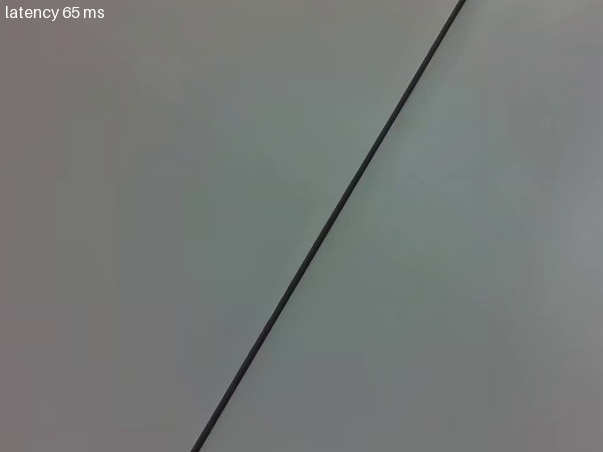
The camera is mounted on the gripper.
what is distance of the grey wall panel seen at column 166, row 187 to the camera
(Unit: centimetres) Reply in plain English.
The estimated depth of the grey wall panel seen at column 166, row 187 from the camera is 34.0 cm.
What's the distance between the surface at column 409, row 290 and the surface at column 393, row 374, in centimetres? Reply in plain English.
The estimated distance from the surface at column 393, row 374 to the surface at column 409, row 290 is 5.0 cm.
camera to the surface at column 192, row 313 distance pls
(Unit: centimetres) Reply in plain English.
The distance from the camera to the surface at column 192, row 313 is 32.4 cm.
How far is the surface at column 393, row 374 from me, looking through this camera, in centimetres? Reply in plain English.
From where the picture was taken, the surface at column 393, row 374 is about 33.5 cm away.
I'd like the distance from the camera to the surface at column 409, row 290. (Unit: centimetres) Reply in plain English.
From the lens, the surface at column 409, row 290 is about 35.1 cm away.
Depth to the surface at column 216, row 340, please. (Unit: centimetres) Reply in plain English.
The estimated depth of the surface at column 216, row 340 from the camera is 32.3 cm.
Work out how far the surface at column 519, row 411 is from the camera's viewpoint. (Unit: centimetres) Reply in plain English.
The camera sees the surface at column 519, row 411 at a depth of 33.9 cm.
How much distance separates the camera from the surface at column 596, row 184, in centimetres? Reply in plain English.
Measured from the camera, the surface at column 596, row 184 is 39.0 cm away.
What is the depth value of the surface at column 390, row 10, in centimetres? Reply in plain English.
In this image, the depth of the surface at column 390, row 10 is roughly 40.4 cm.
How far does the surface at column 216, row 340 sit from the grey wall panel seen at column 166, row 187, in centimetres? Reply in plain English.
The distance separating the grey wall panel seen at column 166, row 187 and the surface at column 216, row 340 is roughly 9.2 cm.
